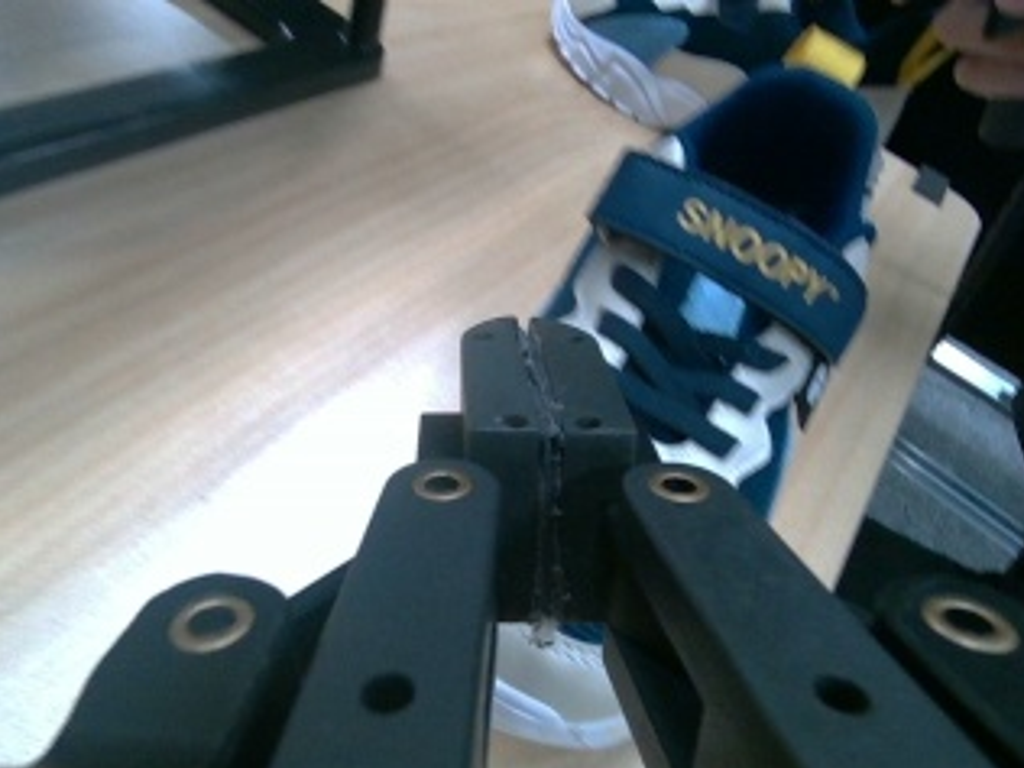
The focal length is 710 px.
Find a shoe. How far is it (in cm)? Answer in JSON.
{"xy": [659, 56], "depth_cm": 37.4}
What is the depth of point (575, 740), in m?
0.148
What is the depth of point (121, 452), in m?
0.186
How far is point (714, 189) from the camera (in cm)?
16.6
